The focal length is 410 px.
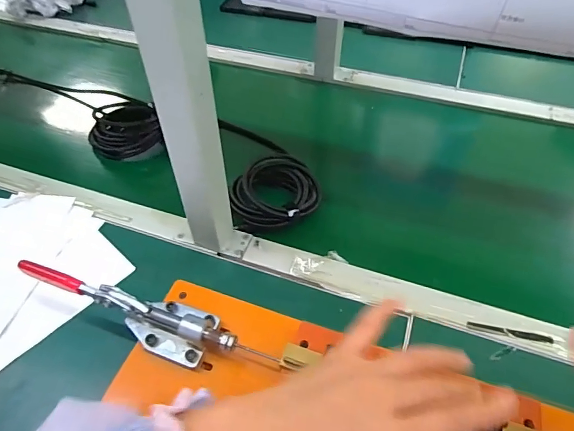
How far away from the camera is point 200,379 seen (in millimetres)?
354

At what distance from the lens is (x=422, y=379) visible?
0.876 feet

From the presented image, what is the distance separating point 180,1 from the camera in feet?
1.010

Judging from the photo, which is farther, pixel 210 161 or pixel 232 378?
pixel 210 161

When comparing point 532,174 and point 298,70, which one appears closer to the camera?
point 298,70

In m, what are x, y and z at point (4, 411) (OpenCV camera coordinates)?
(-0.284, 0.197, 0.414)

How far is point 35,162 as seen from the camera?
7.304 feet

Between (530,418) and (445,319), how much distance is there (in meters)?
0.164

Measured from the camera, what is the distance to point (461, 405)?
0.255m

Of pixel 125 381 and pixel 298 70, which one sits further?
pixel 298 70

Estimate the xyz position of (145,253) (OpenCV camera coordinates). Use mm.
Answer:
(-183, 49, 532)

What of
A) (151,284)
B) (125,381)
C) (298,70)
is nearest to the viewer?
(125,381)

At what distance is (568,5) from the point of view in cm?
24.2

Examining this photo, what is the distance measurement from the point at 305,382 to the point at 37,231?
452 mm

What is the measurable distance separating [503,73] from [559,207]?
100.3 cm

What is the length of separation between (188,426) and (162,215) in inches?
14.06

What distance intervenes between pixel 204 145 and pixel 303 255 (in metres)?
0.197

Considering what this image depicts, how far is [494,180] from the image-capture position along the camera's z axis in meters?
1.705

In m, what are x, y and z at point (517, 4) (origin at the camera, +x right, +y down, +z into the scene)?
(0.141, -0.129, 0.251)

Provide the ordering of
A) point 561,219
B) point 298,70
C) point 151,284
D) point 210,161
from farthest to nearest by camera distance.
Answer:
1. point 561,219
2. point 298,70
3. point 151,284
4. point 210,161

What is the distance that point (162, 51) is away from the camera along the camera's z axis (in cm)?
32.8

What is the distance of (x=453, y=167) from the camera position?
5.700 feet

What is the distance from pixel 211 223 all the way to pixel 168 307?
0.127 meters
